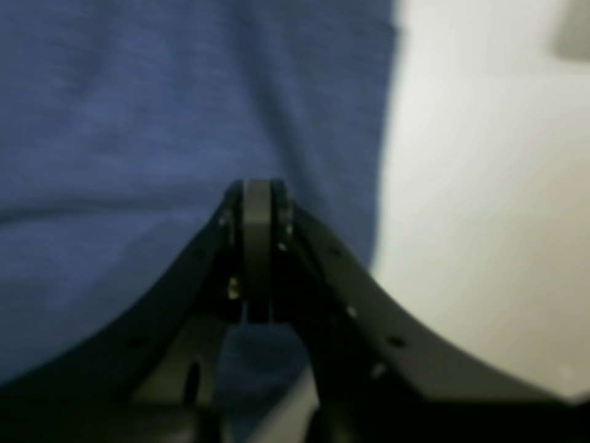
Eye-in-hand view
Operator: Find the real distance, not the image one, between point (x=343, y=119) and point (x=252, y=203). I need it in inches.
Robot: 3.3 in
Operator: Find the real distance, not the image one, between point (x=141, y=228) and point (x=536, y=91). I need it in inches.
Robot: 8.1 in
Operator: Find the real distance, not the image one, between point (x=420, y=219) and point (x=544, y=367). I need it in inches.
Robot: 4.6 in
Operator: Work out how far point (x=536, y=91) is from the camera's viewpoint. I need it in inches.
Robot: 6.9 in
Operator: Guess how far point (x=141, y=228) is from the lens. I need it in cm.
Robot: 15.2 cm
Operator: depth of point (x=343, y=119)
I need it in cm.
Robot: 15.9 cm
